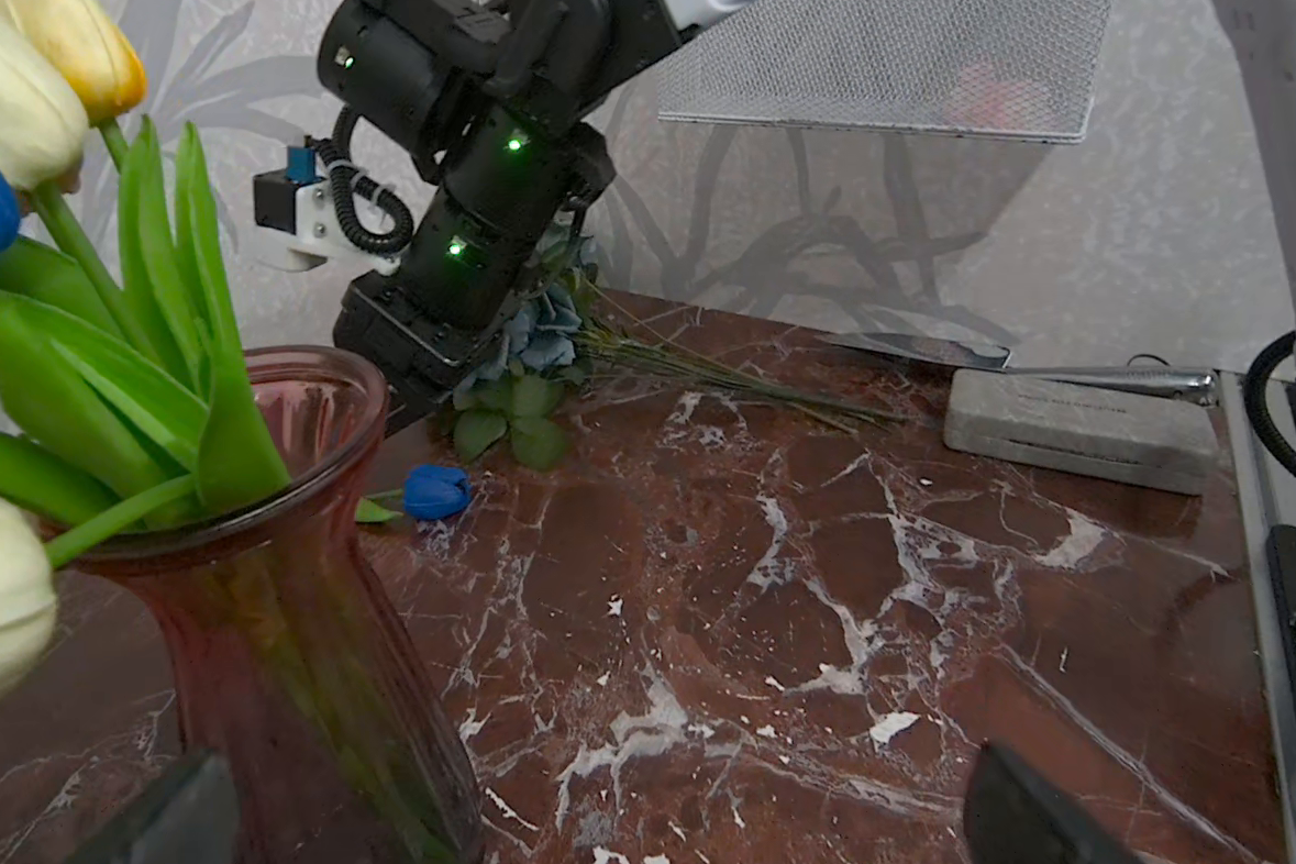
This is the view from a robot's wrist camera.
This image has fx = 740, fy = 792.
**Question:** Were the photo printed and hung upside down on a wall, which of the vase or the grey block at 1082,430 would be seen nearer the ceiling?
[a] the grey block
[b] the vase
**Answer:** b

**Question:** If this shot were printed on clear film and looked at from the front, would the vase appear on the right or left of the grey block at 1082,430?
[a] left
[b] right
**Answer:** a

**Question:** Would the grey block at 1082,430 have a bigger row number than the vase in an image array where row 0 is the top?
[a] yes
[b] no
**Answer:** b

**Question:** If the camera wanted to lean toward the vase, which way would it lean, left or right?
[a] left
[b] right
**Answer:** a

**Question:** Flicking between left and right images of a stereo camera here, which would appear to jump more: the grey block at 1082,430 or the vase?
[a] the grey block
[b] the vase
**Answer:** b

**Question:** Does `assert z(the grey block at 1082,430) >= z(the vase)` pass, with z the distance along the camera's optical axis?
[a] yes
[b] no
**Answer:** a

